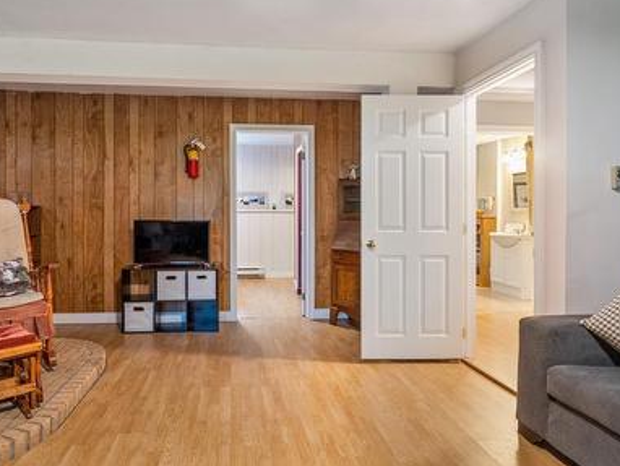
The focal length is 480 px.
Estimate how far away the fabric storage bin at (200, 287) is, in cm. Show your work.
Edges: (202, 270), (202, 300)
True size: about 30.1 cm
Size in pixels = 300 - 270 = 30 px
Distance = focal length * true size / size in pixels = 480 * 30.1 / 30 = 481.6 cm
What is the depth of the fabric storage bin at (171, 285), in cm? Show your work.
Edges: (171, 270), (171, 301)
True size: about 30.3 cm
Size in pixels = 301 - 270 = 31 px
Distance = focal length * true size / size in pixels = 480 * 30.3 / 31 = 469.2 cm
